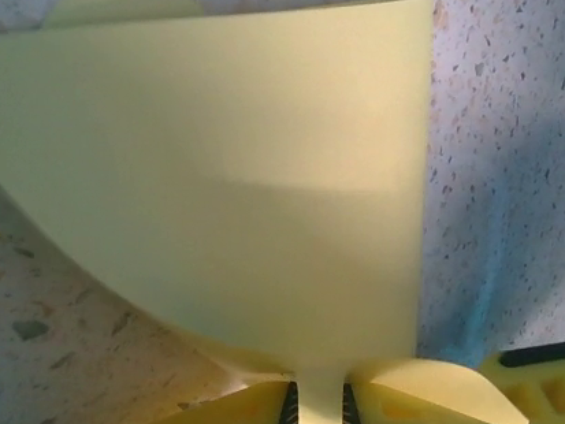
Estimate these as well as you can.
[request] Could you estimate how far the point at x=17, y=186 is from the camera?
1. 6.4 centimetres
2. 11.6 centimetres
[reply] 1
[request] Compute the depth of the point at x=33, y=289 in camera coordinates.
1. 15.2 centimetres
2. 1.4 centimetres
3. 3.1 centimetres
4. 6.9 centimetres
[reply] 4
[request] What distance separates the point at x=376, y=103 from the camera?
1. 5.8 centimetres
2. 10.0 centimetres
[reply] 2
